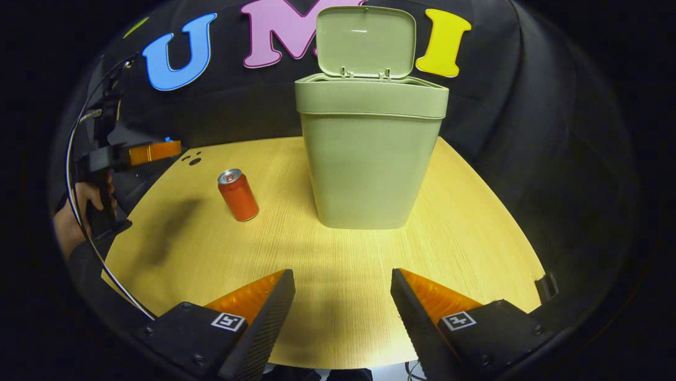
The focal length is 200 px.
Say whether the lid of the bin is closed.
No, it's open.
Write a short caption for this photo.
Gripper facing a tabletop scene
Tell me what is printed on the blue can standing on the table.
The can is red, not blue.
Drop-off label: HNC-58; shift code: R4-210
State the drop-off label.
HNC-58
How far away does pixel [387, 197] sit from the point where this was shot?
Roughly 30.5 cm
